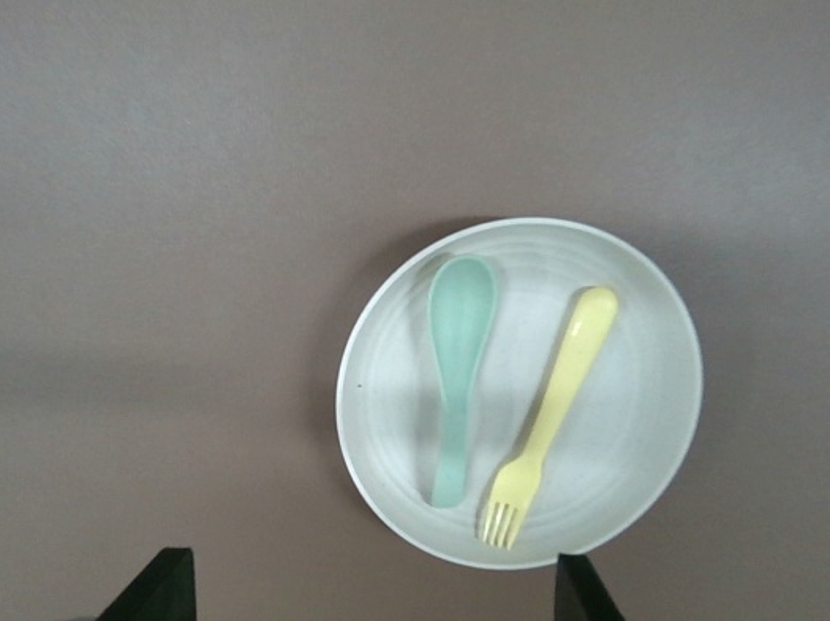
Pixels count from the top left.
Swinging the camera right or left would put the plate seen at <622, 443> closer to the centre of view. Which is it?
right

Scanning this photo from bottom to top, which of the spoon seen at <464, 286> or the fork seen at <516, 482> do you reach last?
the spoon

Suppose the picture is shown in a mirror. Does the plate seen at <622, 443> then appear on the left?
yes

